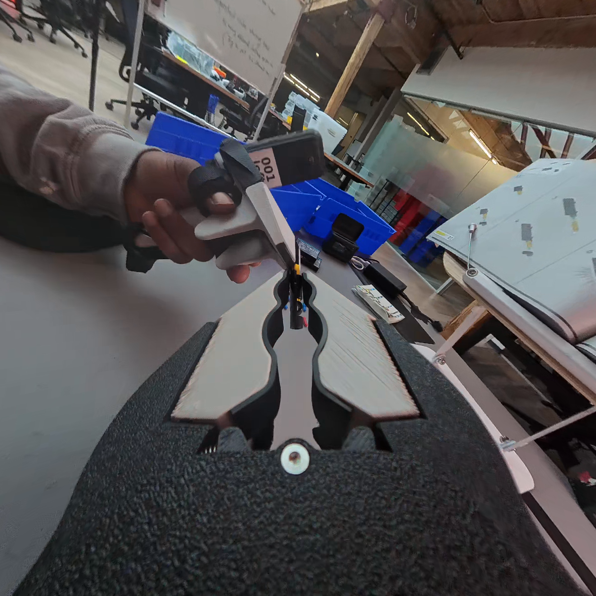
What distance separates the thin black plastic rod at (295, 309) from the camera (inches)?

approximately 6 in

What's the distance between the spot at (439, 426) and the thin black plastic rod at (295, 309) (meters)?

approximately 0.10 m

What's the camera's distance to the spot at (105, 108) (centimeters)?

approximately 256 cm

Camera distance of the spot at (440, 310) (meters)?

approximately 3.25 m

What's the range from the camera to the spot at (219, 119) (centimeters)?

approximately 362 cm

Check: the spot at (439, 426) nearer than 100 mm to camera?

yes

